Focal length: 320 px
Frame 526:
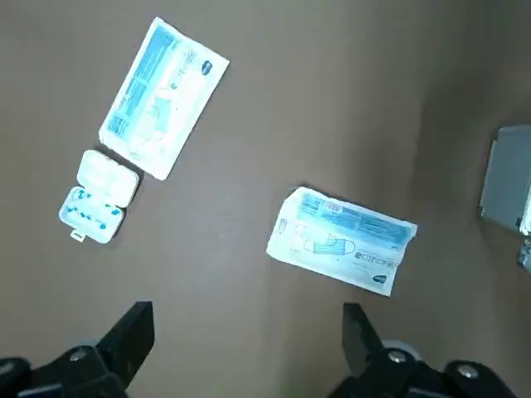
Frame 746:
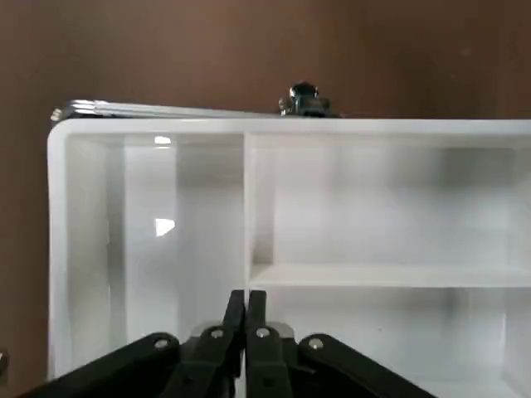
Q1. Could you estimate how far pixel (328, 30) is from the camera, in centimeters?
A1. 28.1

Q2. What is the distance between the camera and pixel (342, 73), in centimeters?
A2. 28.4

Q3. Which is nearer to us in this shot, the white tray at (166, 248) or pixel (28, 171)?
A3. white tray at (166, 248)

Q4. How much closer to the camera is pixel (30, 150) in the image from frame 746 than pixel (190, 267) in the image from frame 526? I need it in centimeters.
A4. 37.0

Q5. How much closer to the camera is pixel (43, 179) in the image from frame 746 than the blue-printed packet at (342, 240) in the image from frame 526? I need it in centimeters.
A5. 32.0

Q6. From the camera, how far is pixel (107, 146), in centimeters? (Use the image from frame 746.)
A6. 17.7

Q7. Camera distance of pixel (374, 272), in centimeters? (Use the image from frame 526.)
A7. 59.1

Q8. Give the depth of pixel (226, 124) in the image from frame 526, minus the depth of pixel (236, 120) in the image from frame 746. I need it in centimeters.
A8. 42.6

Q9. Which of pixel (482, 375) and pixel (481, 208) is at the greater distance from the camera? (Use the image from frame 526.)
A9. pixel (481, 208)

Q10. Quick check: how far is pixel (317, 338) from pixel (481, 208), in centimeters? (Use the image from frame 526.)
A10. 38.5

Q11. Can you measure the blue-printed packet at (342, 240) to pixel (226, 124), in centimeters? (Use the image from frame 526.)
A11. 29.5

